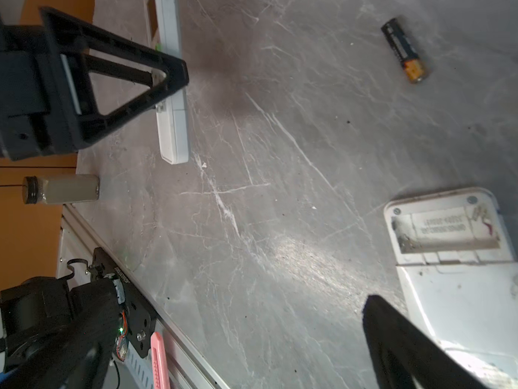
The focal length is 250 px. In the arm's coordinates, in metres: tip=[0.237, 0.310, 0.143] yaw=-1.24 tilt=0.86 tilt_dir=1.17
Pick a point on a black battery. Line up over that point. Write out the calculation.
Black battery: at (404, 50)
Where the gripper would land: (346, 243)
Gap right in the image ≈ 0.044 m
Gap up in the image ≈ 0.122 m
Image right, in the arm's axes = (cos(yaw), sin(yaw)) = (cos(-1.24), sin(-1.24)) = (0.325, -0.946)
Image up, in the arm's axes = (-sin(yaw), cos(yaw)) = (0.946, 0.325)
Move = gap right × image right + gap up × image up = 0.044 × (0.325, -0.946) + 0.122 × (0.946, 0.325) = (0.130, -0.002) m
Goal = tip + move = (0.237, 0.310) + (0.130, -0.002) = (0.367, 0.308) m
Length of the move = √(0.130² + (-0.002)²) = 0.130 m
Lined up already (within 0.02 m)? 0.130 ≥ 0.02, so no
